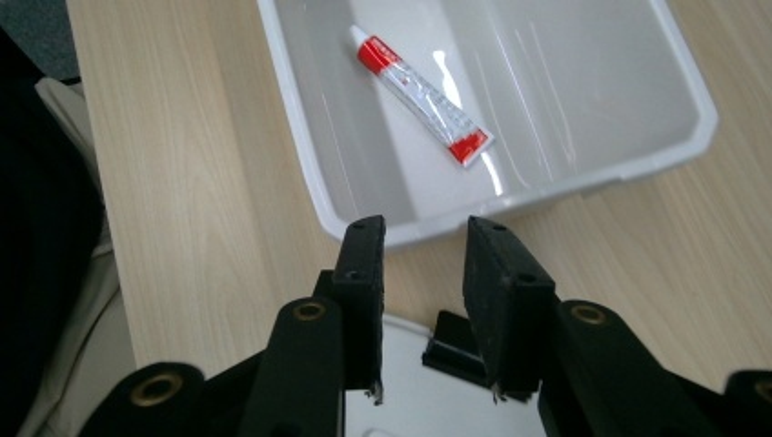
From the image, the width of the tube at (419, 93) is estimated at 2.5 cm.
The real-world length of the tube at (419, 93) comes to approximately 14.0 cm.
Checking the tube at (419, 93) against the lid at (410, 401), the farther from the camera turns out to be the tube.
